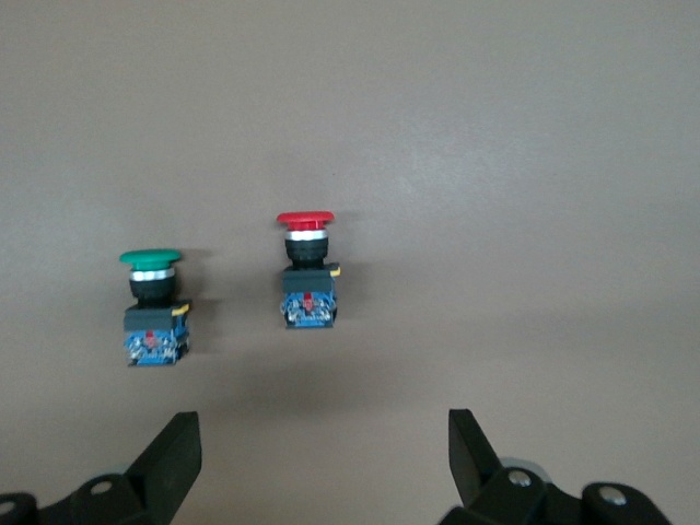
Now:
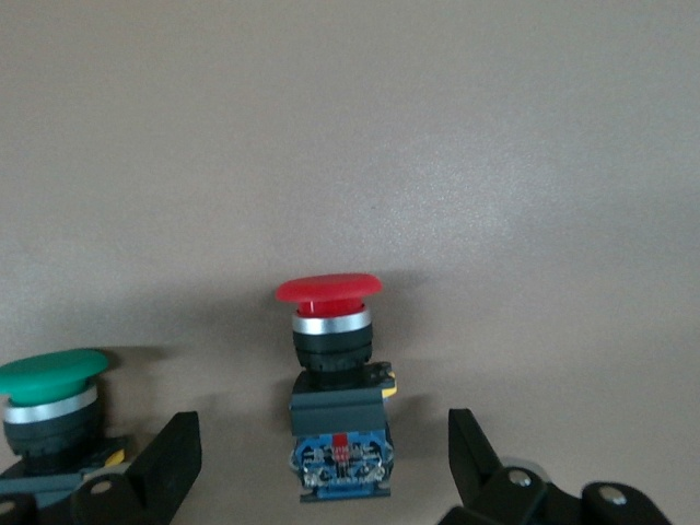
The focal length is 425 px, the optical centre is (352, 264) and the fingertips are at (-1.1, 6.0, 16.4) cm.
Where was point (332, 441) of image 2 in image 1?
[303, 296]
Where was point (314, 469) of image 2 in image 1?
[293, 312]
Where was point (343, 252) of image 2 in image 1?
[316, 199]
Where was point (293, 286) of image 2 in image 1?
[285, 216]
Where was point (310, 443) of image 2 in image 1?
[291, 297]
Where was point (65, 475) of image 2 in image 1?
[161, 309]
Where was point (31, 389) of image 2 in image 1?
[144, 261]
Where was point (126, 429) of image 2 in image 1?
[188, 295]
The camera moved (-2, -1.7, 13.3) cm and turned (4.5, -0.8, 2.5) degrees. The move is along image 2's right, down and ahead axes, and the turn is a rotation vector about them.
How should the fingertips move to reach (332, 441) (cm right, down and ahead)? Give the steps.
Match in image 1: (303, 296)
Lens distortion: small
With the camera's turn undone = (303, 296) rotated by (-4.5, 0.8, -2.5) degrees = (311, 332)
Shift in y = 332 - 441 = -109 px
Pixels from centre = 332 - 264 = 68 px
Depth = (focal length * move down - pixels from centre * move ahead) / shift = (425 * (-1.7) - 68 * 13.3) / (-109) = (-722.5 - 904.4) / (-109) = -1626.9 / (-109) = 14.9 cm
Right of the camera = (x - centre x) * depth / focal length = (332 - 352) * 14.9 / 425 = -0.7 cm
Down from the camera = (y - centre y) * depth / focal length = (441 - 264) * 14.9 / 425 = 6.2 cm
Offset = (right, down, depth) - fingertips = (-0.7, 6.2, 14.9) - (-1.1, 6.0, 16.4) = (0.4, 0.2, -1.5) cm
Between the fingers? yes
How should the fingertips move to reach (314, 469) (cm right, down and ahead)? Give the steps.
Match in image 1: (293, 312)
Lens distortion: small
With the camera's turn undone = (293, 312) rotated by (-4.5, 0.8, -2.5) degrees = (301, 348)
Shift in y = 348 - 469 = -121 px
Pixels from centre = 348 - 264 = 84 px
Depth = (focal length * move down - pixels from centre * move ahead) / shift = (425 * (-1.7) - 84 * 13.3) / (-121) = (-722.5 - 1117.2) / (-121) = -1839.7 / (-121) = 15.2 cm
Right of the camera = (x - centre x) * depth / focal length = (314 - 352) * 15.2 / 425 = -1.4 cm
Down from the camera = (y - centre y) * depth / focal length = (469 - 264) * 15.2 / 425 = 7.3 cm
Offset = (right, down, depth) - fingertips = (-1.4, 7.3, 15.2) - (-1.1, 6.0, 16.4) = (-0.3, 1.3, -1.2) cm
Between the fingers? maybe
